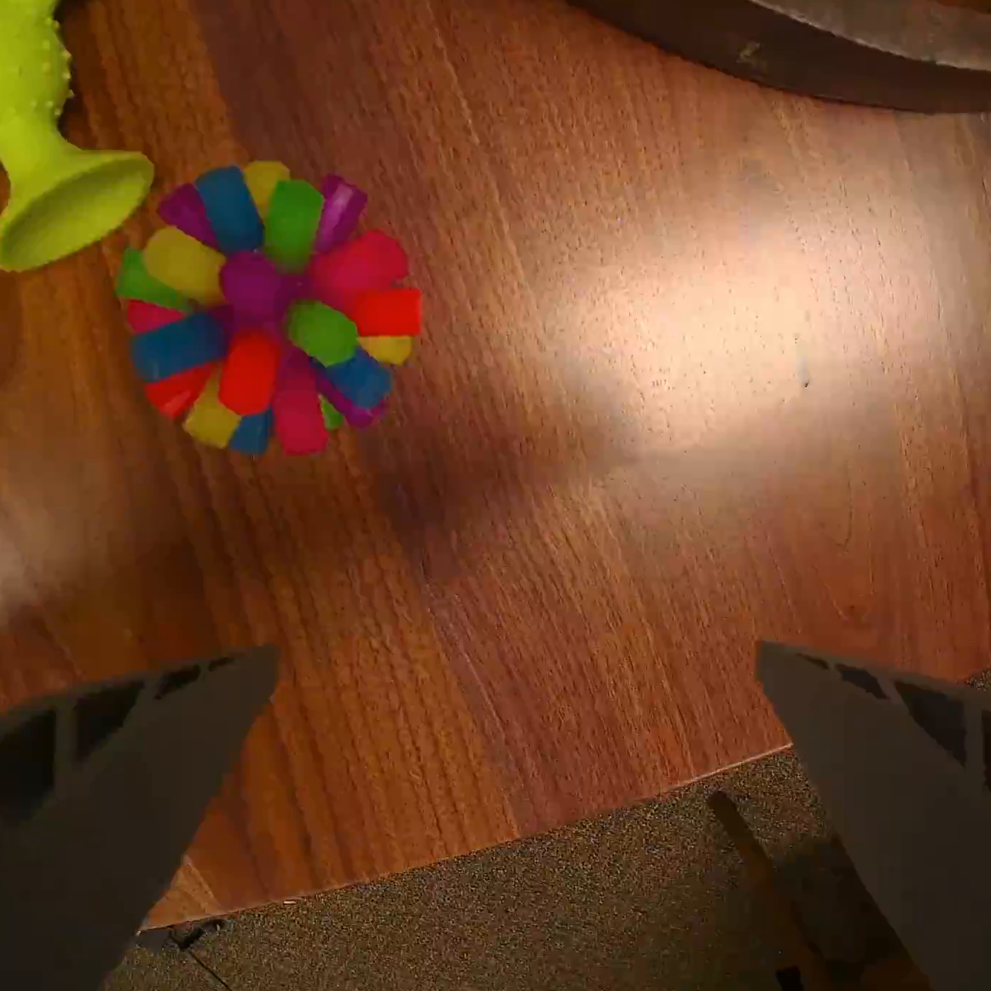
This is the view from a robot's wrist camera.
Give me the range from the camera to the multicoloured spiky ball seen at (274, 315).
Around 6 inches.
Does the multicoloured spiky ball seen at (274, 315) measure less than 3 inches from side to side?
yes
